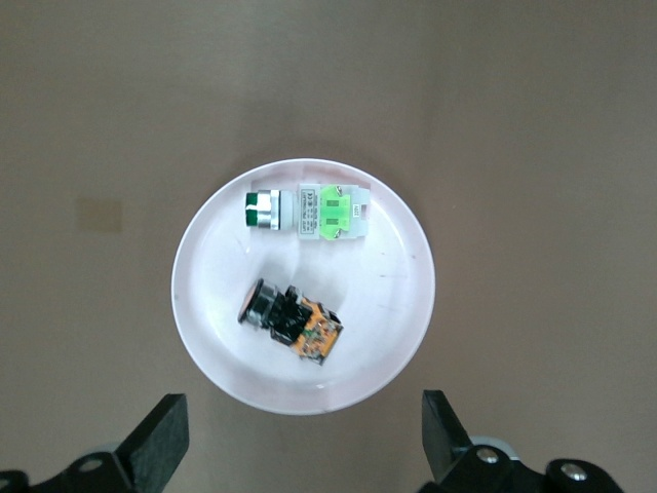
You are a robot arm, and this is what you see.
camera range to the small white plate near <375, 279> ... 302mm
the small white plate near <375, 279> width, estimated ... 186mm
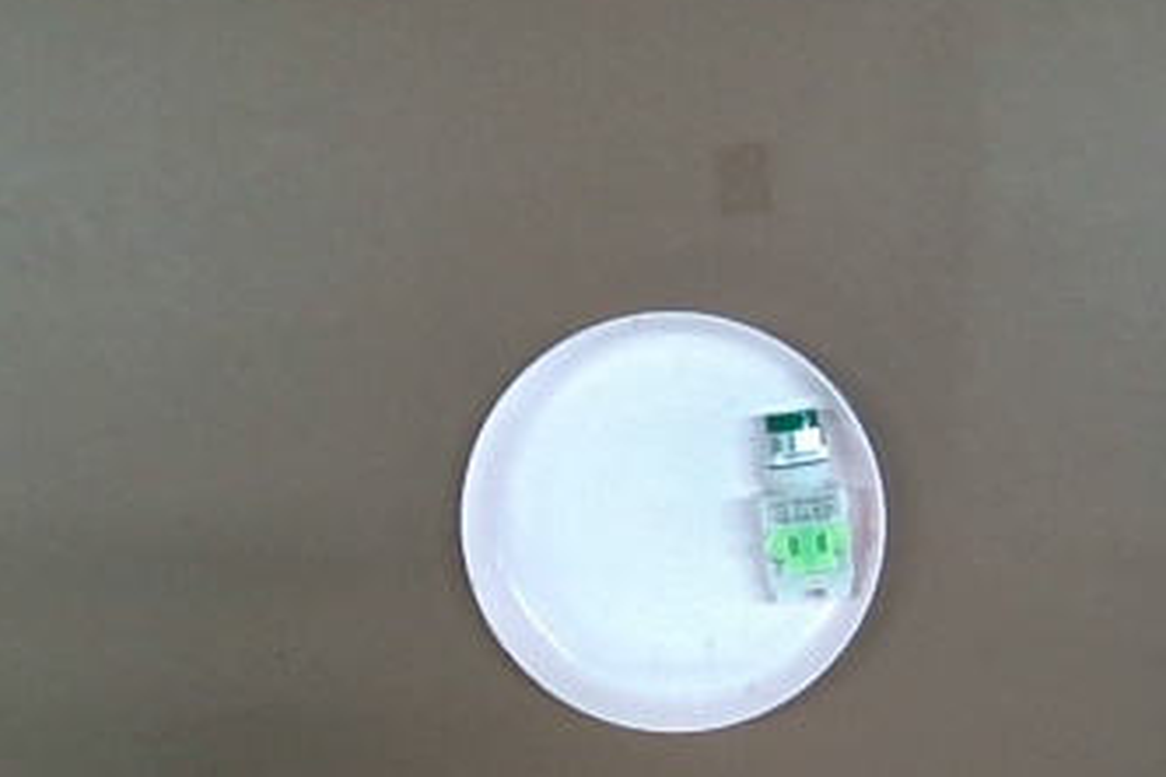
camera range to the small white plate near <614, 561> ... 609mm
